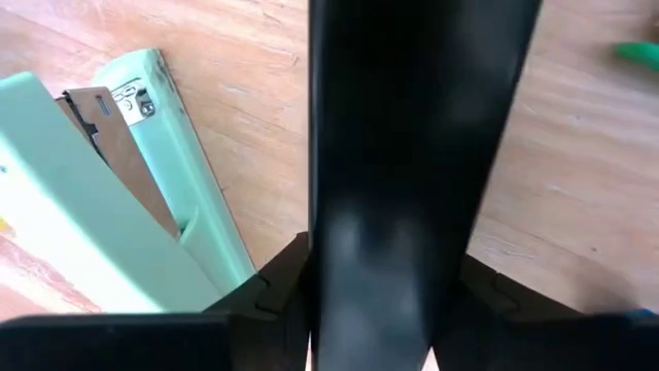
Operator: At what distance from the camera does pixel column 527, row 229 appear? In mm, please. Number only.
Robot: 100
Operator: the depth at pixel column 160, row 310? In mm, please. Number only.
Robot: 105
Operator: I want to know how far pixel column 142, row 87 is from pixel column 3, row 231. In mm, please. Number only.
Robot: 170
